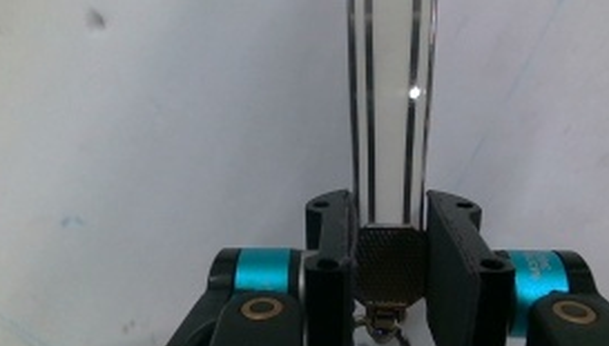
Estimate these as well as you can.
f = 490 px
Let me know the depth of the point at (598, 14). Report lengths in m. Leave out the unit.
0.126

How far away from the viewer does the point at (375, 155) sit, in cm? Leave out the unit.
8.4

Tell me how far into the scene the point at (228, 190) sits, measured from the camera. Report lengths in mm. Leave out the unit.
138

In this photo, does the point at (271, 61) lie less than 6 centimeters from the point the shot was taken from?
no

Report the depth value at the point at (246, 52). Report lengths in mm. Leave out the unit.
141

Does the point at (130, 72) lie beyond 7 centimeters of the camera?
yes

